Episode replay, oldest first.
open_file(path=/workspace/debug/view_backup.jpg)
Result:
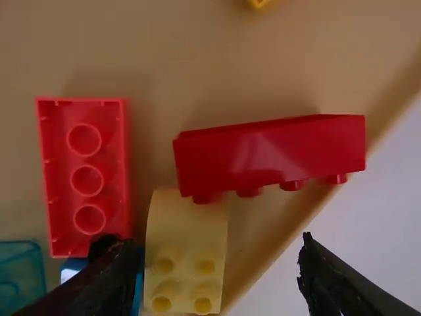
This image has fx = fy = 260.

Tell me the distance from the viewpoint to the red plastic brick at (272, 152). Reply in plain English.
88 millimeters.
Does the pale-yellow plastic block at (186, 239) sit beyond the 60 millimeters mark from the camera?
Yes
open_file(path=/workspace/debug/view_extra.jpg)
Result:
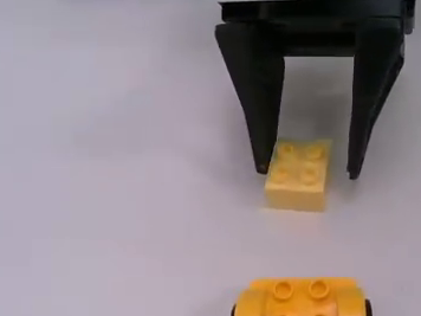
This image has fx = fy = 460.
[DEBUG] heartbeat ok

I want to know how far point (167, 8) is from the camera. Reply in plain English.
424 millimeters.
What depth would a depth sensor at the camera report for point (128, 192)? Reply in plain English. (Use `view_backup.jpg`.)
About 104 millimeters from the camera.
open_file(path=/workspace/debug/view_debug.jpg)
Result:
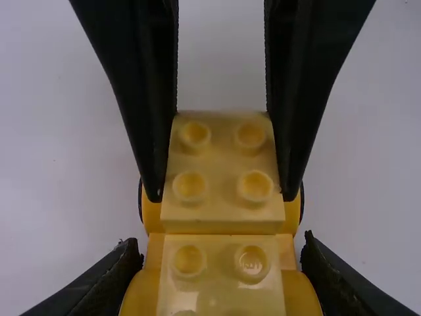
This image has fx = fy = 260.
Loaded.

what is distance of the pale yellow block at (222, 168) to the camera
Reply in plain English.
It's about 75 millimeters away.
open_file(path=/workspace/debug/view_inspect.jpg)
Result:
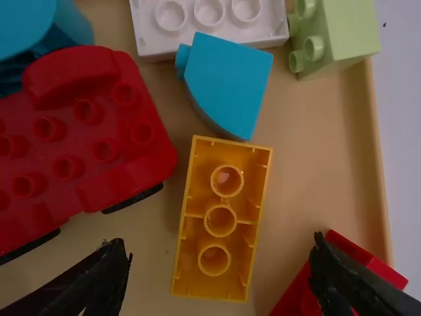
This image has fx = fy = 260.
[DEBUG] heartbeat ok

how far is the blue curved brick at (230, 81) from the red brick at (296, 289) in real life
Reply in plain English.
I'd say 105 millimeters.
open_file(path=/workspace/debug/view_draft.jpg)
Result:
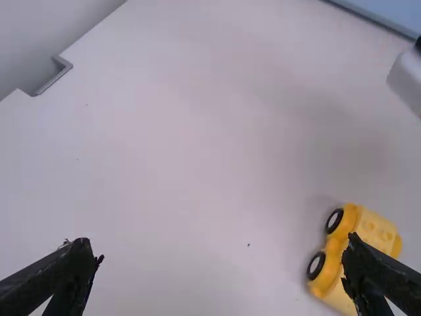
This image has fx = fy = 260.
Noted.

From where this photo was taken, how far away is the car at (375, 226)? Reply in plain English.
It's about 228 millimeters away.
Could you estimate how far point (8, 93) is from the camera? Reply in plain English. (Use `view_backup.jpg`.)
Maybe 107 millimeters.
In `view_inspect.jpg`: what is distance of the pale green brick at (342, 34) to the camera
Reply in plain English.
Its depth is about 97 millimeters.
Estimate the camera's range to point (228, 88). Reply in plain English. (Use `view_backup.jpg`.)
113 millimeters, roughly.
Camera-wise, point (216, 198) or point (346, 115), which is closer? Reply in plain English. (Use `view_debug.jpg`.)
Point (216, 198).
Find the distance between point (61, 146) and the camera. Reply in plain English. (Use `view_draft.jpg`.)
290 millimeters, roughly.
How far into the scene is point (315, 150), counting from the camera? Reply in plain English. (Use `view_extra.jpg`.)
I'd say 256 millimeters.
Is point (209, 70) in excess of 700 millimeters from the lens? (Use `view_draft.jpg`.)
No
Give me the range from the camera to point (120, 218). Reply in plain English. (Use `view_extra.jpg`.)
About 283 millimeters from the camera.
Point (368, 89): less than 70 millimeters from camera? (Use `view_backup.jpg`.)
No
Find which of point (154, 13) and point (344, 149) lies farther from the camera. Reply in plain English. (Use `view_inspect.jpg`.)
I'd go with point (344, 149).
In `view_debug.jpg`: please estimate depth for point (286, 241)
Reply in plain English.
About 86 millimeters.
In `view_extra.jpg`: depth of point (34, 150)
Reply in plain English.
About 339 millimeters.
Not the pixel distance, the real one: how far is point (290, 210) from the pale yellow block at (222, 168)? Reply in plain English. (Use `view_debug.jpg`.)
They're about 31 millimeters apart.
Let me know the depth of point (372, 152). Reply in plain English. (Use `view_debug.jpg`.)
Around 136 millimeters.
